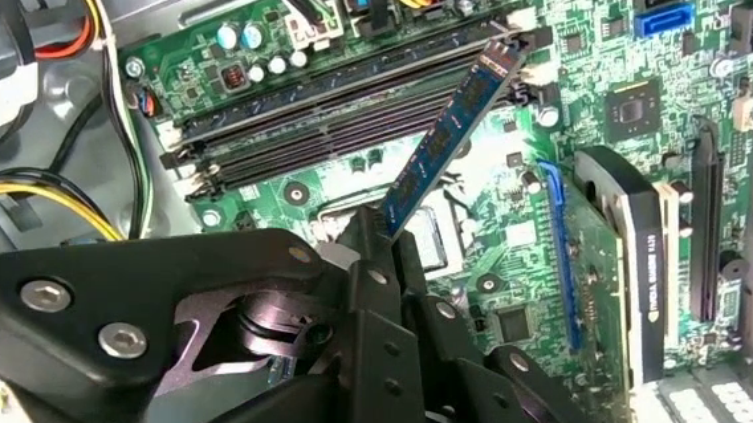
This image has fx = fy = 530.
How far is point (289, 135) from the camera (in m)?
0.225
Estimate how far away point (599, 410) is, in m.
0.257
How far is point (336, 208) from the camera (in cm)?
24.5
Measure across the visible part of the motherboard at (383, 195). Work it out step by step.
Physical size ~ 25.5 cm
Edges: (180, 188), (747, 209)
Size in pixels = sqrt((747 - 180)**2 + (209 - 188)**2) = 567 px
